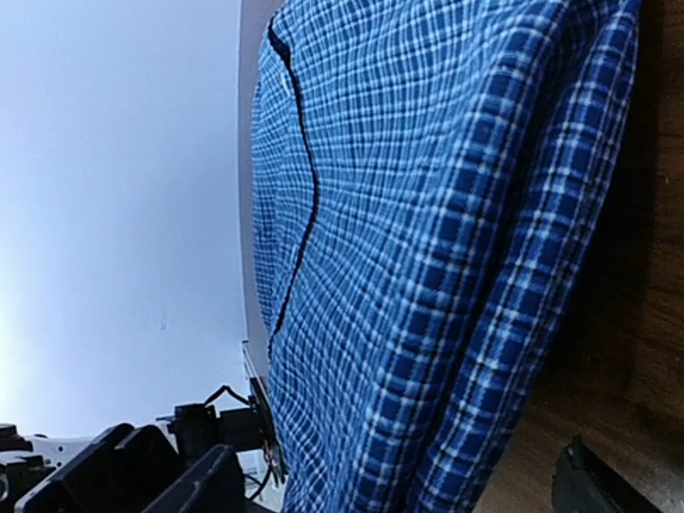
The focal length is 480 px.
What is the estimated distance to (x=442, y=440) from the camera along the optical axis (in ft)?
0.29

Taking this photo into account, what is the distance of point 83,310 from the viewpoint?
71.5 centimetres

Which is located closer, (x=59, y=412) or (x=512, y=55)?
(x=512, y=55)

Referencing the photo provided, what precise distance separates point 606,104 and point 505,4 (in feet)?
0.10

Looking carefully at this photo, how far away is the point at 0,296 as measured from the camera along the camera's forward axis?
2.161ft

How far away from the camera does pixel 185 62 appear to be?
27.83 inches

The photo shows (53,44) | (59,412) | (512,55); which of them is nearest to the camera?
(512,55)

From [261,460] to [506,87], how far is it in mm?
849

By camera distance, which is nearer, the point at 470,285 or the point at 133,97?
the point at 470,285

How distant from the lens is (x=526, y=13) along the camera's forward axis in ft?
0.25

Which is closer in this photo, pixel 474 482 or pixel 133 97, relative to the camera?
pixel 474 482

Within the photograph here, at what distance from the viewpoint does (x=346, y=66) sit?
175 mm

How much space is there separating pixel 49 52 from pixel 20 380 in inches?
21.61

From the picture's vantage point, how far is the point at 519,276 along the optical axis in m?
0.08

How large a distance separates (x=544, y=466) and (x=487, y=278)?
8.6 centimetres

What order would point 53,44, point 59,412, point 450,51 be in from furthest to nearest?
point 59,412, point 53,44, point 450,51

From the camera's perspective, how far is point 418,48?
129 millimetres

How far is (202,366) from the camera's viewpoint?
80.2 cm

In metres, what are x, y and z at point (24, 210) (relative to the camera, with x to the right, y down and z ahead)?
(-0.519, -0.063, 0.656)

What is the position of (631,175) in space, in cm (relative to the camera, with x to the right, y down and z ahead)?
(6.6, -1.8, 9.3)

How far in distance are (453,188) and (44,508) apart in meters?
0.17

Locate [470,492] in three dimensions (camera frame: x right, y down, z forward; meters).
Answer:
(0.025, 0.048, 0.086)

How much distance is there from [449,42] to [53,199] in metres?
0.74
